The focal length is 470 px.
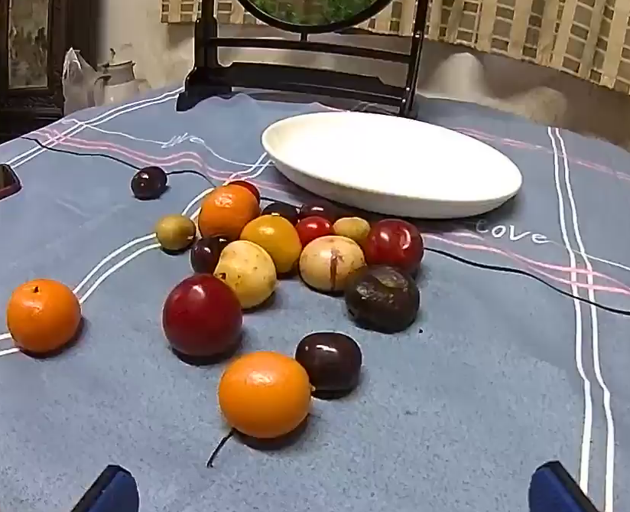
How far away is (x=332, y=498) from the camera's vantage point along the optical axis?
0.168 m

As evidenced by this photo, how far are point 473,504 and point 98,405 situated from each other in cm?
17.6

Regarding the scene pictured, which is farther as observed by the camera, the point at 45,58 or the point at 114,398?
the point at 45,58

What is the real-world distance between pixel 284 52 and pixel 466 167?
1.077m

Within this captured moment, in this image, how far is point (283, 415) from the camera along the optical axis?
18.0 centimetres

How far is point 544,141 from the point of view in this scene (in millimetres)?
627

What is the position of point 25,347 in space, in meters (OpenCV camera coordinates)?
(-0.161, 0.044, 0.221)

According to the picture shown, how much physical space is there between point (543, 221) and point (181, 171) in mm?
347

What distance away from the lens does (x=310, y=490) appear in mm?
170

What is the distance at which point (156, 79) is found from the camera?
1.602 meters

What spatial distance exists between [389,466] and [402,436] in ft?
0.061

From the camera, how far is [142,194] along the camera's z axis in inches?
15.88

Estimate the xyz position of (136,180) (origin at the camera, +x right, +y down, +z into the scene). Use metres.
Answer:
(-0.161, -0.073, 0.403)

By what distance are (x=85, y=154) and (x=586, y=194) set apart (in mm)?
576

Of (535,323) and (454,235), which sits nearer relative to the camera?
(535,323)

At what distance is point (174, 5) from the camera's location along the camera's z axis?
53.92 inches

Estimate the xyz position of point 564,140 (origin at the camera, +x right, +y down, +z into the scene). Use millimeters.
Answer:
(378, -192, 640)

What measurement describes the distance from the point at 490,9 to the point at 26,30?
5.488ft

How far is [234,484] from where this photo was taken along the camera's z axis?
169 mm

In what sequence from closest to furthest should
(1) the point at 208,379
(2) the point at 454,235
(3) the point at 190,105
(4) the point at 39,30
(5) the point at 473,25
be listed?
(1) the point at 208,379
(2) the point at 454,235
(3) the point at 190,105
(5) the point at 473,25
(4) the point at 39,30

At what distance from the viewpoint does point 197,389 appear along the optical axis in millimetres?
214

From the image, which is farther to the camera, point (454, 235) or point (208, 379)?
point (454, 235)

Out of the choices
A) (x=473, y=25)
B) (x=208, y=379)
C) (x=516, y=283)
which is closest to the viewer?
(x=208, y=379)
